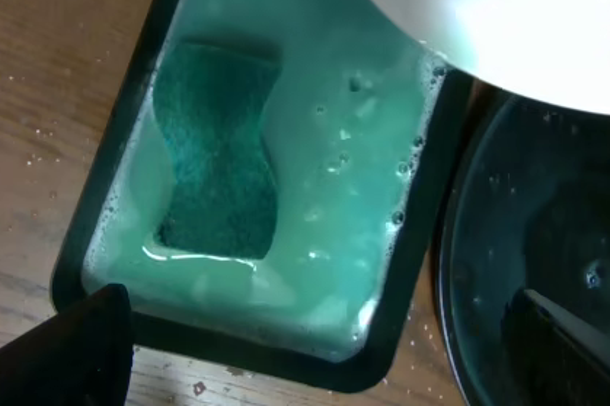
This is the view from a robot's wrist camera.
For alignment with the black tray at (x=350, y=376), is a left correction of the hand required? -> no
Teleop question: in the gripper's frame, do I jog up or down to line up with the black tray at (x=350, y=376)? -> down
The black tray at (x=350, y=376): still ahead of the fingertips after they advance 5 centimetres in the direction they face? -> yes
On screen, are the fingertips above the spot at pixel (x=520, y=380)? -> yes
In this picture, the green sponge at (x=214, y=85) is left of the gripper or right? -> left
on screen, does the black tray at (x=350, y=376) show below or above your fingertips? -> below
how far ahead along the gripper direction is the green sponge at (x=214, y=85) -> around 17.4 centimetres
